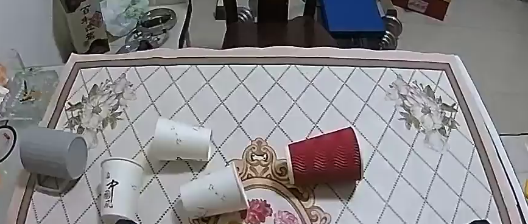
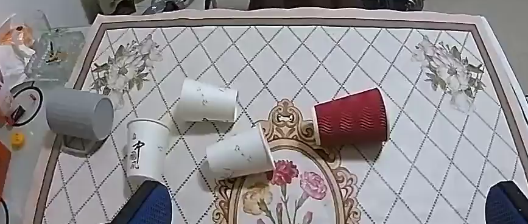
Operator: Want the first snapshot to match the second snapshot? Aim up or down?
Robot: down
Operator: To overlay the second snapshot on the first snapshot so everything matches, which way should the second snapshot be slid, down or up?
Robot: down
